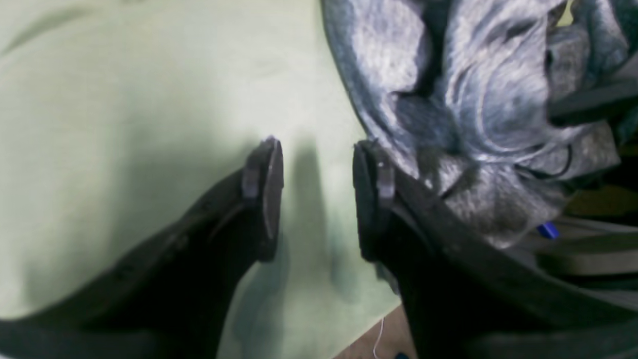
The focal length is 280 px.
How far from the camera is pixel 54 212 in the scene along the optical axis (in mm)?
125

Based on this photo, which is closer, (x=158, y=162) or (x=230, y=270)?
(x=230, y=270)

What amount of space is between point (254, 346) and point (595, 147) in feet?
0.730

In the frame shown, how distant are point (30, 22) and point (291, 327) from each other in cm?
19.5

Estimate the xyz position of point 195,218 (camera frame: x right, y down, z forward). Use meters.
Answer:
(-0.032, 0.010, 0.073)

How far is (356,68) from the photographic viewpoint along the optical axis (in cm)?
13.9

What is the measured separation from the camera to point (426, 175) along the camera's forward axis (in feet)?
0.546

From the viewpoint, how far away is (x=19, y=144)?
12.0 cm

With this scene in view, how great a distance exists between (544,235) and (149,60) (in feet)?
1.143

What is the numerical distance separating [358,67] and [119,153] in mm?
121

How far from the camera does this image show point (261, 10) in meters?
0.145

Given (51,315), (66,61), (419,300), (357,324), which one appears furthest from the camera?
(357,324)

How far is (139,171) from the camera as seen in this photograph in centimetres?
13.4

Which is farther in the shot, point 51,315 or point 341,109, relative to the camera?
point 341,109

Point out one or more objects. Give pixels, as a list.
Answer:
- T-shirt [475,110]

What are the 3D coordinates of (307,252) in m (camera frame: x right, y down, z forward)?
(-0.007, 0.043, 0.163)

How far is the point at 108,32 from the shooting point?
127 millimetres

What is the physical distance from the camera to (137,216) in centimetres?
13.5
